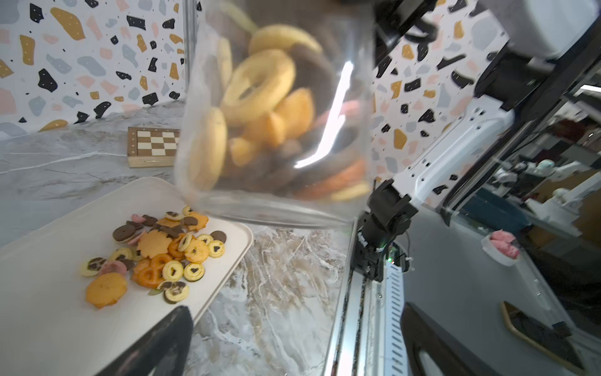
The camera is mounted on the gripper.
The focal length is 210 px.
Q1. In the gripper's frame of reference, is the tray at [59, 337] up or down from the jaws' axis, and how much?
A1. down 152 mm

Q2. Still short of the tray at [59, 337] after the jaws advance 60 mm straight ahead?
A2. yes

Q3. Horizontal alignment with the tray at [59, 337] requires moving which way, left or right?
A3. left

